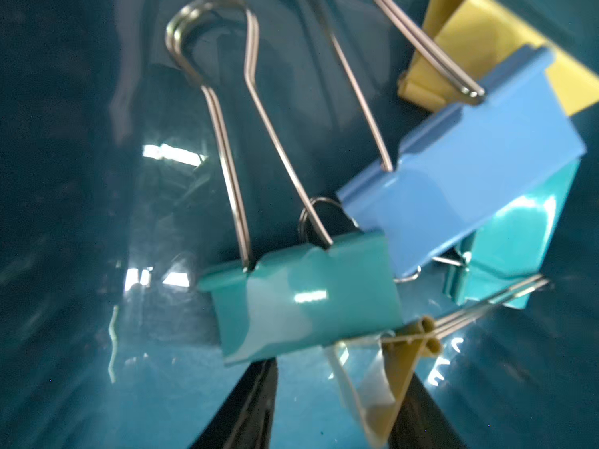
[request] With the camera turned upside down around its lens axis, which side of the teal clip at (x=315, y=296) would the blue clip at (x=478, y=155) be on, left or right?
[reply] left
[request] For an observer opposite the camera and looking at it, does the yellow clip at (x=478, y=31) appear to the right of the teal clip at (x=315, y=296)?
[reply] no
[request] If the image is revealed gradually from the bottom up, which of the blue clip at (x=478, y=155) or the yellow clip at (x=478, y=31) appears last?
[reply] the yellow clip
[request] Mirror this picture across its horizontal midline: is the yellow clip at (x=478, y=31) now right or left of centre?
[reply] right
